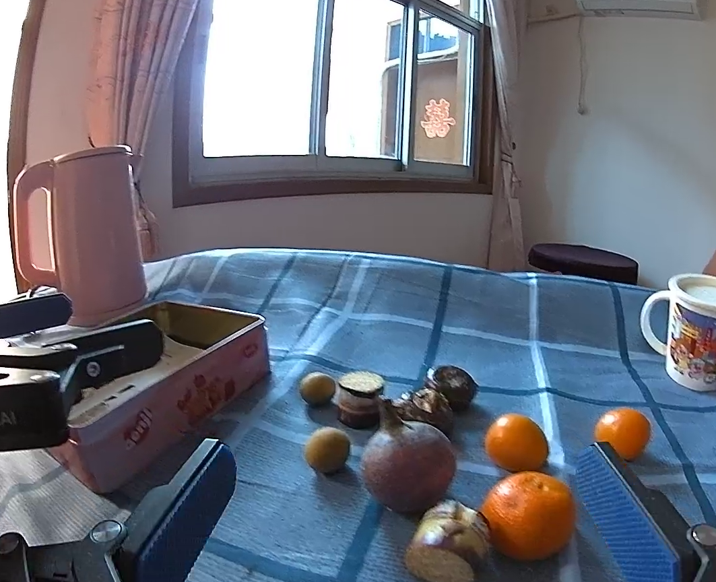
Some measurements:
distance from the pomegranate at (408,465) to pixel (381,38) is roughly 2.0 metres
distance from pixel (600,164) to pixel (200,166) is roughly 2.1 metres
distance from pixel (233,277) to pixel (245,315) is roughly 0.2 metres
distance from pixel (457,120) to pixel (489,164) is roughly 0.3 metres
